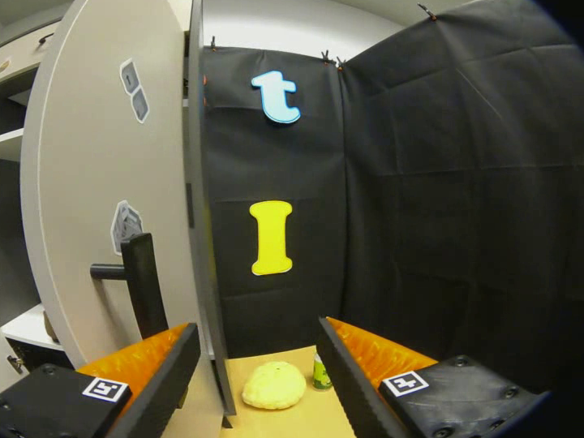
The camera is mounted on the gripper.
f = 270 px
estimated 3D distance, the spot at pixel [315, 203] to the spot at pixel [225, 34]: 100.2 cm
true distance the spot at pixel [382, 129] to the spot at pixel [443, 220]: 46.1 cm
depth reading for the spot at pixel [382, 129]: 93.4 cm
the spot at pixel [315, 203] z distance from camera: 111.3 cm
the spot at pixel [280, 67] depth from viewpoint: 101.6 cm
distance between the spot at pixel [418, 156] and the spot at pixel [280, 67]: 75.9 cm
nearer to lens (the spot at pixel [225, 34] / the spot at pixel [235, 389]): The spot at pixel [235, 389]
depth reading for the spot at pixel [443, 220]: 74.4 cm
